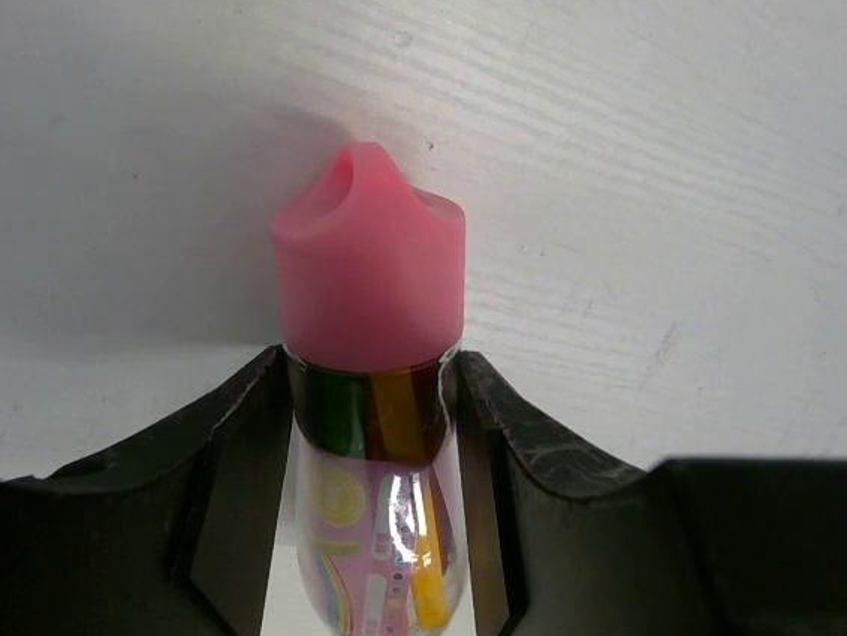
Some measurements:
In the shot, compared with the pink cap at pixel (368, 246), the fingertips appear lower.
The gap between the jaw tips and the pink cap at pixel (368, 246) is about 4.2 cm.
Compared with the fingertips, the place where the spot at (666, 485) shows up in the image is lower.
